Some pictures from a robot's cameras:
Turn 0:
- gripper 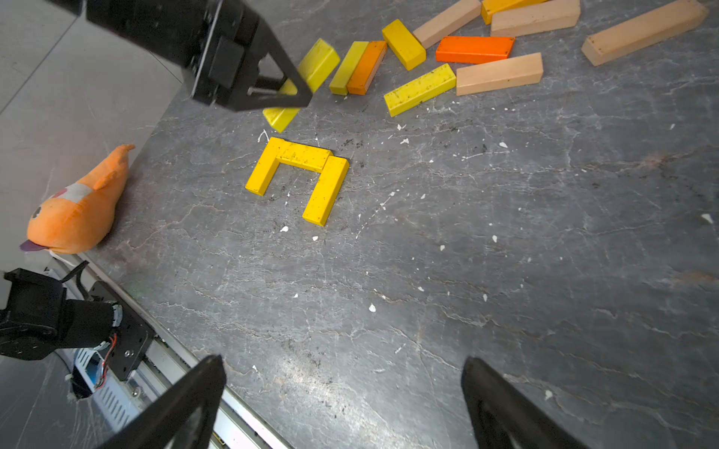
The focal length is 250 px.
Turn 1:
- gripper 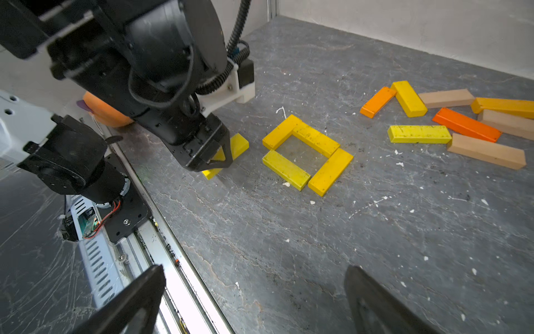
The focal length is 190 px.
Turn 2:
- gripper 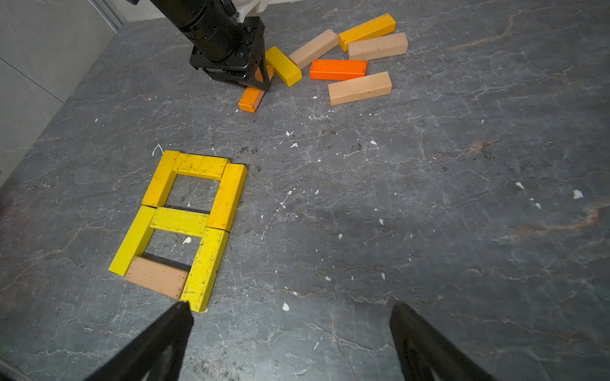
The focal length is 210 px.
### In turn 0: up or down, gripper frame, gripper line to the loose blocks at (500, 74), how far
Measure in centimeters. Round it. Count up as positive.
+10

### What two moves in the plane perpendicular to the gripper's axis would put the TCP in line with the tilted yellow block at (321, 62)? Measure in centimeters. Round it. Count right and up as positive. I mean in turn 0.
[-3, +11]

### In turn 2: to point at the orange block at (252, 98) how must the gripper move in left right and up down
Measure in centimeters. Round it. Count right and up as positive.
[-7, +6]

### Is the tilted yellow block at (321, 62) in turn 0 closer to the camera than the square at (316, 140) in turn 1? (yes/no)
Yes.

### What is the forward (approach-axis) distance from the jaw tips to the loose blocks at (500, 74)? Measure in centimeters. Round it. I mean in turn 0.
28

